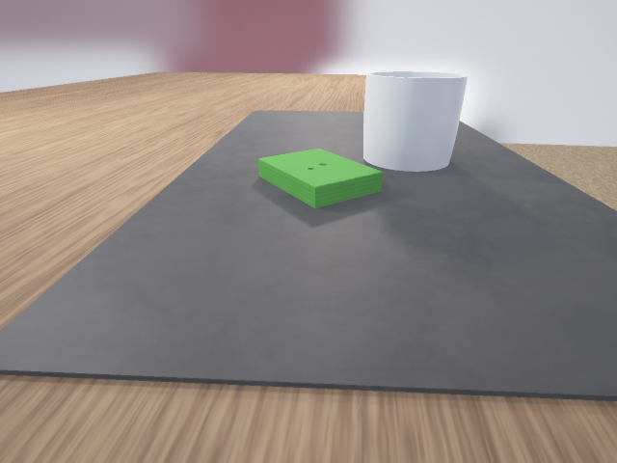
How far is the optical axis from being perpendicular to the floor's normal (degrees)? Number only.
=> 27
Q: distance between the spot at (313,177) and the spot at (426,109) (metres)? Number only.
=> 0.138
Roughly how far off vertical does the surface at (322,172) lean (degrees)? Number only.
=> 90
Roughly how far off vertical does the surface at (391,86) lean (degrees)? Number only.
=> 0
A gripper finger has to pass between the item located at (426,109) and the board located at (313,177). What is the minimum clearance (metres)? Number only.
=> 0.048
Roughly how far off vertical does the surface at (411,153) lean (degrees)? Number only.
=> 4
